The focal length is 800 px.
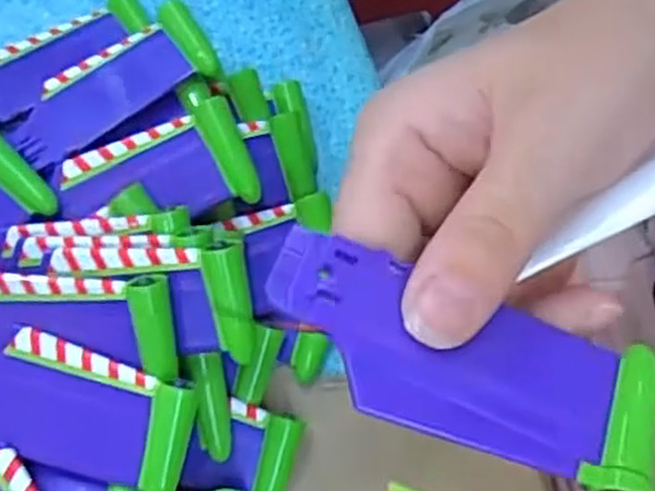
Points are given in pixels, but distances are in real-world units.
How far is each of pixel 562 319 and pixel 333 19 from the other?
195 mm

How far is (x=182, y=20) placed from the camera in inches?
11.46

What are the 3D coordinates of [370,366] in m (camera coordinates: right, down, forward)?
(0.009, 0.026, 0.171)

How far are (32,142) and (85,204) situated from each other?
36 millimetres

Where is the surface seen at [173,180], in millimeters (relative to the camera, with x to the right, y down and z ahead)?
(-53, -22, 273)

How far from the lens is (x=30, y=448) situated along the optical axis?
242 millimetres

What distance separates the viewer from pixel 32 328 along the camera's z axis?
0.25 metres

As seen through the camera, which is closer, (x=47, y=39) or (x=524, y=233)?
(x=524, y=233)

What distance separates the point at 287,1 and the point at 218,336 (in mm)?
165

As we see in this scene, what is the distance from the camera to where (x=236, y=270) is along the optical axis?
0.783ft

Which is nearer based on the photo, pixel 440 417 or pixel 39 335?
pixel 440 417

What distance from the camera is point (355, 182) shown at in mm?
193

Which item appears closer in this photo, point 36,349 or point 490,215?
point 490,215

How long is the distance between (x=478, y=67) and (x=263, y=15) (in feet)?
0.55

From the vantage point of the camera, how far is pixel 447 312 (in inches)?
6.75

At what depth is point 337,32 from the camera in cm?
33.8

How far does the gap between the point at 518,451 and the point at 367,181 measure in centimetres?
6.9

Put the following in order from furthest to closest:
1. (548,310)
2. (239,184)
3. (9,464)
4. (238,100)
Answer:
1. (238,100)
2. (239,184)
3. (9,464)
4. (548,310)

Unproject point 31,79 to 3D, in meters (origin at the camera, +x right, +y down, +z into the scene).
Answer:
(-0.114, -0.064, 0.301)

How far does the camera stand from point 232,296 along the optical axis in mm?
241

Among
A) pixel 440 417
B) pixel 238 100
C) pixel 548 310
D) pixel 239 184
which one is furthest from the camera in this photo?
pixel 238 100

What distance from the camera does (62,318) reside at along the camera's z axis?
0.25 m

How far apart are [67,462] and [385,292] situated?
0.12 metres
